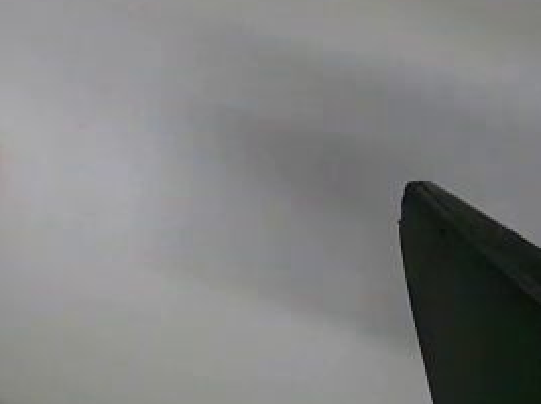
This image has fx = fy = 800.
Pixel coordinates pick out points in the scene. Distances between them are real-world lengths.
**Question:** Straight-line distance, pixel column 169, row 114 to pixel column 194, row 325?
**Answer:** Somewhere around 7.9 centimeters.

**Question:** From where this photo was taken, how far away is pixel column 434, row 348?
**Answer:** 13.2 centimeters from the camera.

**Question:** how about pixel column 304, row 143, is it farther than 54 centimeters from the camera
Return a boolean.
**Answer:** false

